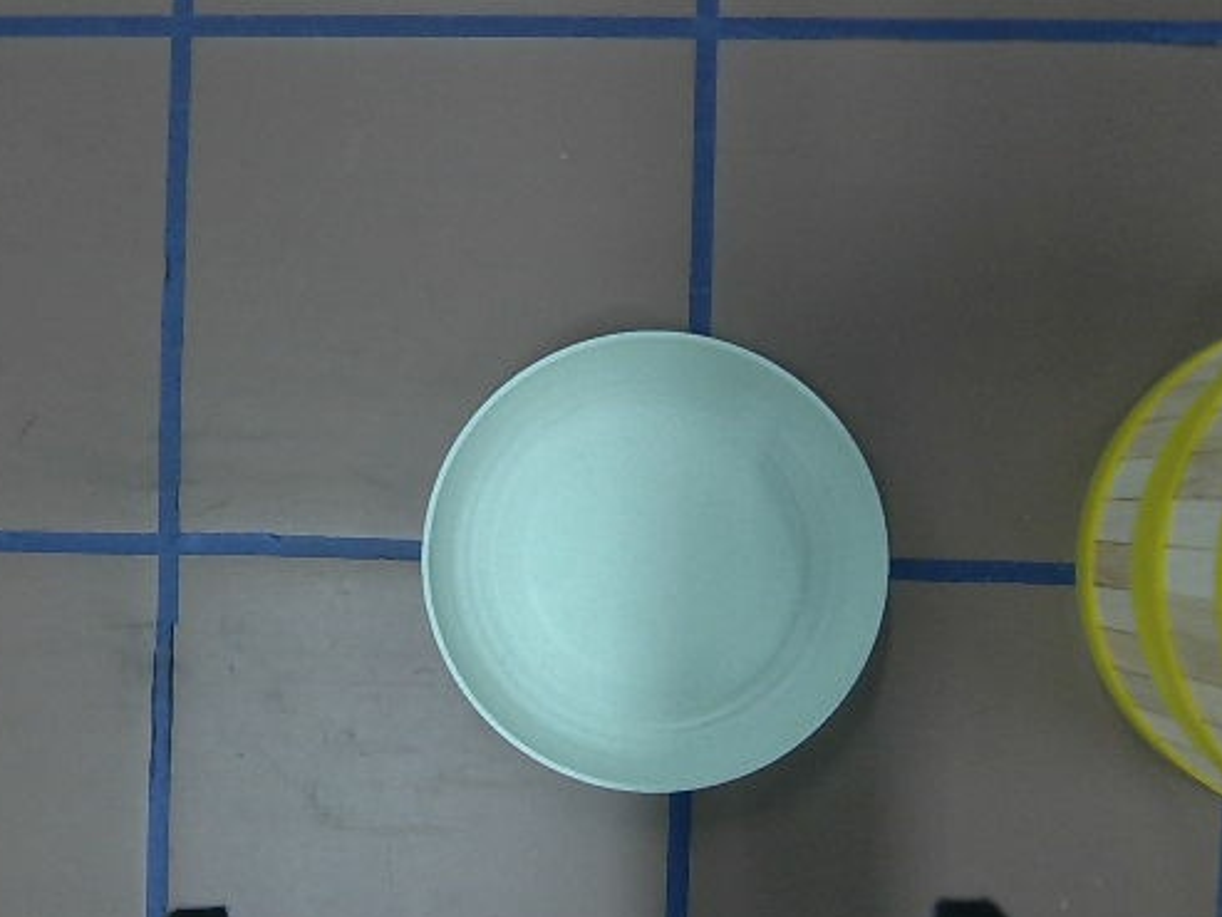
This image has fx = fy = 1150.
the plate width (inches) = 7.9
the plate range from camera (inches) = 20.4
